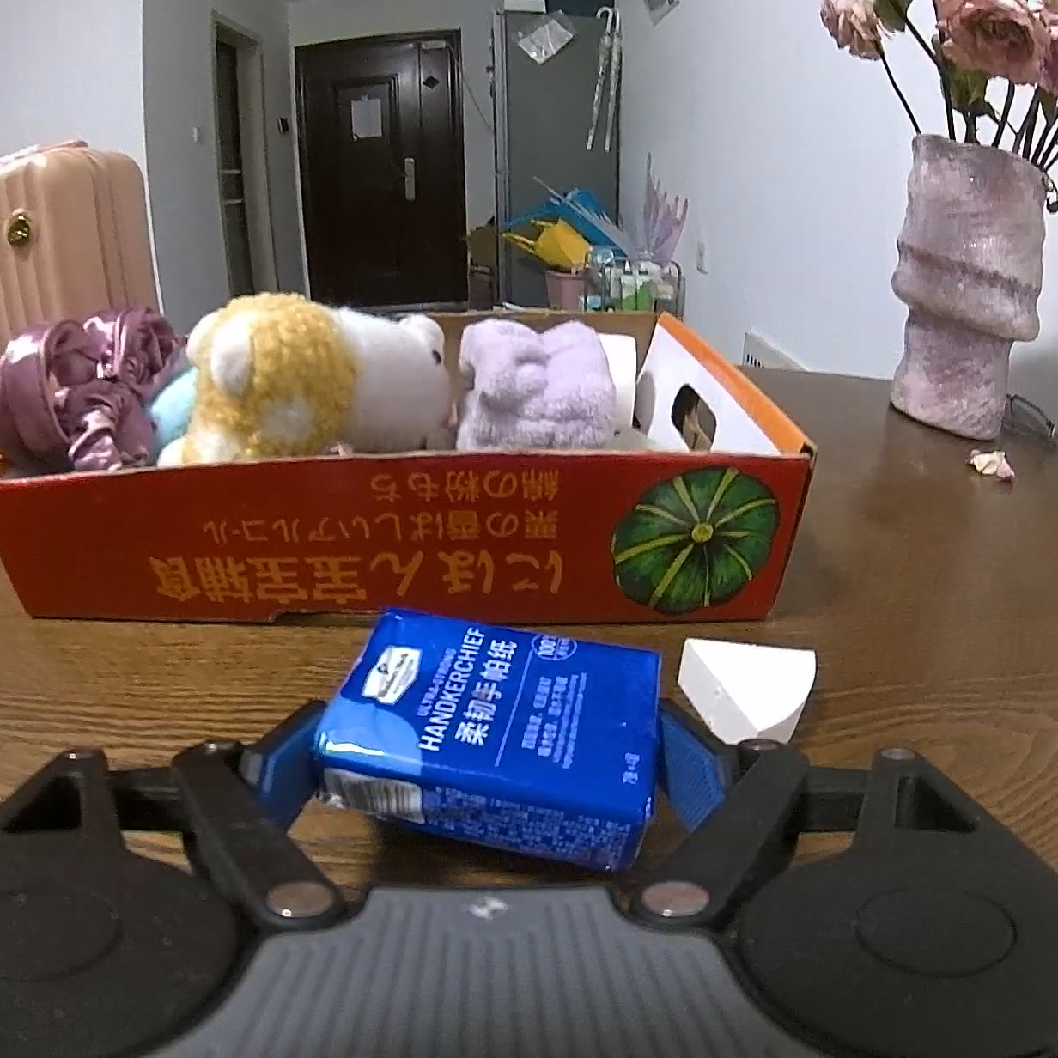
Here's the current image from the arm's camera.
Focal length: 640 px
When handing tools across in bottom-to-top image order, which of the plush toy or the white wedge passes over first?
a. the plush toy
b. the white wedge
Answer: b
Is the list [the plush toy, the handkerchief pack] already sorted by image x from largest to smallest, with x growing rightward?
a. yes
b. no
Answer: b
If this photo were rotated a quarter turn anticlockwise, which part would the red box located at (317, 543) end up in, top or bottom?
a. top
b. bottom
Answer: b
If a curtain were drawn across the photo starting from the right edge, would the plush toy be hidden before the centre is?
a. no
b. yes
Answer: a
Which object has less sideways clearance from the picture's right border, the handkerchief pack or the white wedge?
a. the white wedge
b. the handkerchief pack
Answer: a
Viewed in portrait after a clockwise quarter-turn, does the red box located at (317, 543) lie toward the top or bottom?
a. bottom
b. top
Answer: b
